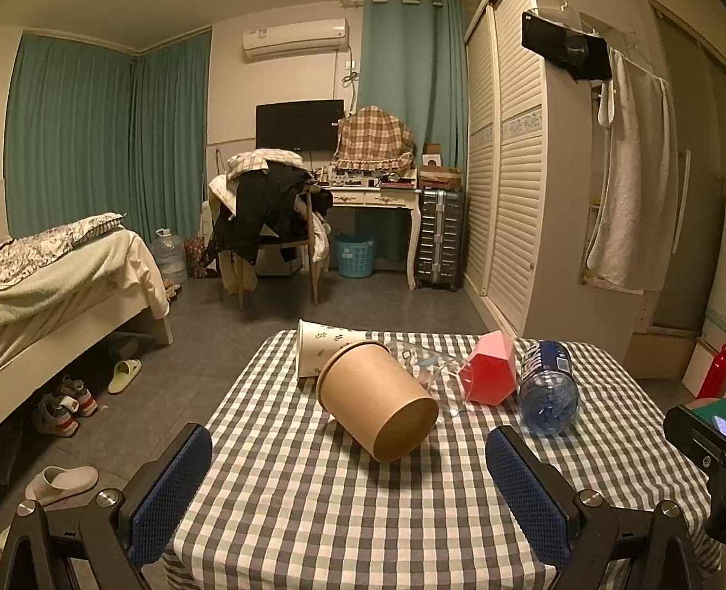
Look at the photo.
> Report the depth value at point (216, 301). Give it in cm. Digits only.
202.4
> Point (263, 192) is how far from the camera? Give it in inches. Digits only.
56.2
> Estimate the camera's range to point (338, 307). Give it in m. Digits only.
1.964
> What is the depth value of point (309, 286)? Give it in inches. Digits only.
90.2
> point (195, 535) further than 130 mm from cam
yes
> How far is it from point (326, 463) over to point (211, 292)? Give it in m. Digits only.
2.191
